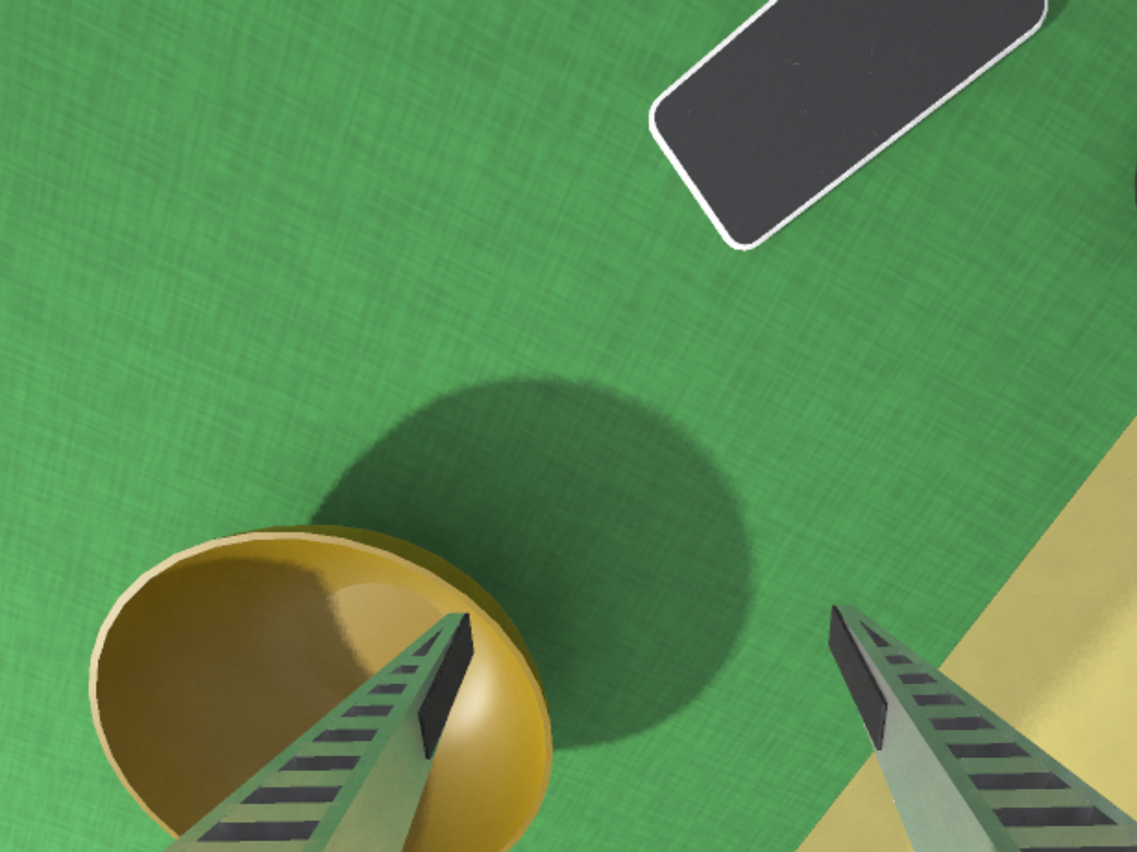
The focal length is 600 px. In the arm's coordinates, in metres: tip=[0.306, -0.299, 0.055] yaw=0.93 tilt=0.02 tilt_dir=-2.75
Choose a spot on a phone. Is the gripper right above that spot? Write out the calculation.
Phone: pixel (819, 97)
Spot straight below the gripper: (651, 432)
Offset right in the picture ~ 0.067 m
Offset up in the picture ~ 0.136 m
Picture right, in the arm's axes = (cos(yaw), sin(yaw)) = (cos(0.93), sin(0.93)) = (0.598, 0.802)
Picture up, in the arm's axes = (-sin(yaw), cos(yaw)) = (-0.802, 0.598)
Move = offset right * picture right + offset up * picture up = 0.067 * (0.598, 0.802) + 0.136 * (-0.802, 0.598) = (-0.069, 0.135) m
New position = tip + move = (0.306, -0.299) + (-0.069, 0.135) = (0.237, -0.164) m
Distance to move = sqrt((-0.069)**2 + 0.135**2) = 0.152 m
Lined up (within 0.02 m)? 0.152 >= 0.02, so no
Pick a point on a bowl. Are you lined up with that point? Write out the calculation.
Bowl: pixel (289, 657)
Spot straight below the gripper: (651, 432)
Offset right in the picture ~ -0.192 m
Offset up in the picture ~ -0.119 m
Picture right, in the arm's axes = (cos(yaw), sin(yaw)) = (cos(0.93), sin(0.93)) = (0.598, 0.802)
Picture up, in the arm's axes = (-sin(yaw), cos(yaw)) = (-0.802, 0.598)
Move = offset right * picture right + offset up * picture up = -0.192 * (0.598, 0.802) + (-0.119) * (-0.802, 0.598) = (-0.019, -0.225) m
New position = tip + move = (0.306, -0.299) + (-0.019, -0.225) = (0.287, -0.524) m
Distance to move = sqrt((-0.019)**2 + (-0.225)**2) = 0.226 m
Lined up (within 0.02 m)? 0.226 >= 0.02, so no
